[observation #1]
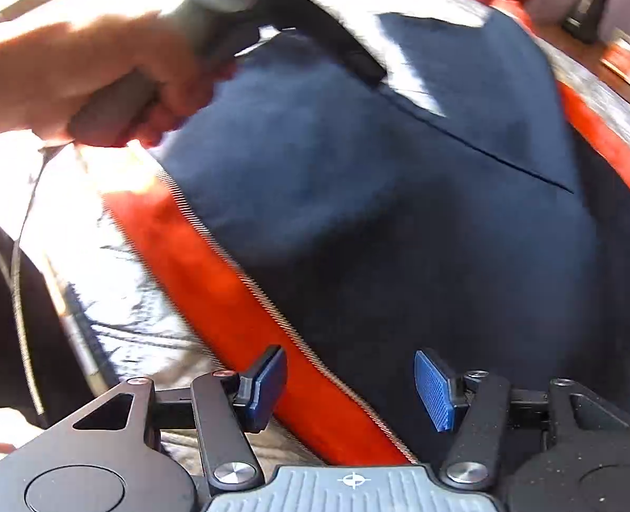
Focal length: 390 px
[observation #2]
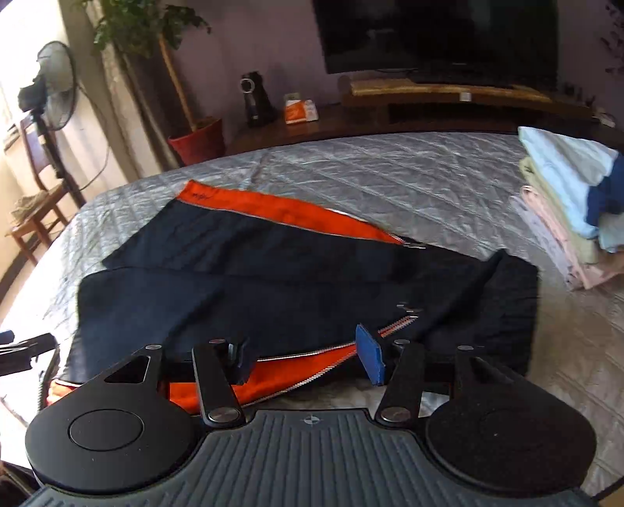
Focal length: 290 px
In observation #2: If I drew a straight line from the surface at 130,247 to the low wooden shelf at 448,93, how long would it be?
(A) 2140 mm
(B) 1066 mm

B

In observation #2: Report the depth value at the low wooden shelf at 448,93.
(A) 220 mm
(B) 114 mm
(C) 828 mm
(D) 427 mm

C

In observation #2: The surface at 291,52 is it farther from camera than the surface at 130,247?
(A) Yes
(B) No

A

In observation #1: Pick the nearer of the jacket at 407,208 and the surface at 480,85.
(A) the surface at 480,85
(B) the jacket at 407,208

B

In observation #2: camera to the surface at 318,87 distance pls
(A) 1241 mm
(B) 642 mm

A

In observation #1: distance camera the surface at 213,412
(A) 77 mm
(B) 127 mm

A

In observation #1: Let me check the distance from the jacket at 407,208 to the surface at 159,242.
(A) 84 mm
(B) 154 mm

B

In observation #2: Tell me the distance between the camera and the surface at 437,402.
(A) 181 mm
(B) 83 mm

A

